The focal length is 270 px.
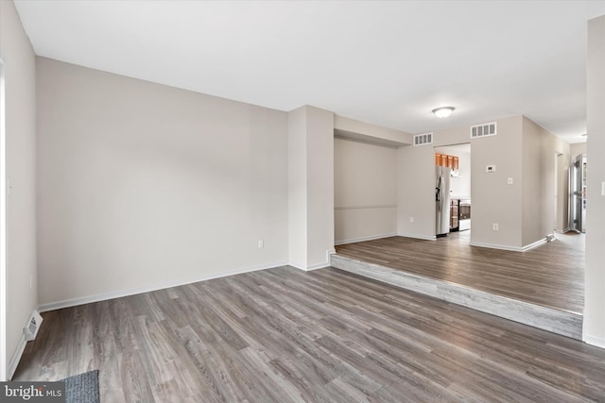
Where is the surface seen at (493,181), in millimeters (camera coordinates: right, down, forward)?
(3710, -385, 5297)

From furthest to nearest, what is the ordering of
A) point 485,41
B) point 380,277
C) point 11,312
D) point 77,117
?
point 380,277 > point 77,117 > point 485,41 > point 11,312

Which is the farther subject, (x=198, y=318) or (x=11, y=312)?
(x=198, y=318)

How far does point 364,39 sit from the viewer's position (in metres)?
2.53

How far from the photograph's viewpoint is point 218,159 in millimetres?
3994

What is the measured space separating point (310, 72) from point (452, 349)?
308cm

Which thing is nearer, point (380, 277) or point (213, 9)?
point (213, 9)

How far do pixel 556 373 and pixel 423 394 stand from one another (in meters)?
1.01

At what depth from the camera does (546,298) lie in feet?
8.98

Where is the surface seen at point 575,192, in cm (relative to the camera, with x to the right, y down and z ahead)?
(760, -26, 761)

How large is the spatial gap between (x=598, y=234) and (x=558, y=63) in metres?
1.97

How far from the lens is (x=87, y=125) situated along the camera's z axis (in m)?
3.06

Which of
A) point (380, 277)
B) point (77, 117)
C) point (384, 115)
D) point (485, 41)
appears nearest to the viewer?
point (485, 41)

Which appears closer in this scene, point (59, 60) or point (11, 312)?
point (11, 312)

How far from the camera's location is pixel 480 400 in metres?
1.62

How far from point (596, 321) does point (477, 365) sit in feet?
3.79

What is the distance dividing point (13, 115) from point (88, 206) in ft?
4.16

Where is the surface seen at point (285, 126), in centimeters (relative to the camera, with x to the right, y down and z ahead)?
(-29, -130, 475)

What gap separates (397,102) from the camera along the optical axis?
4258 mm

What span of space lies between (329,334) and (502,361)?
1293mm

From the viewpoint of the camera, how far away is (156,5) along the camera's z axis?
2068 mm

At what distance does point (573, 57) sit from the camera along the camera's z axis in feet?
9.24

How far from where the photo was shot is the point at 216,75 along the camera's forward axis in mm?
3305
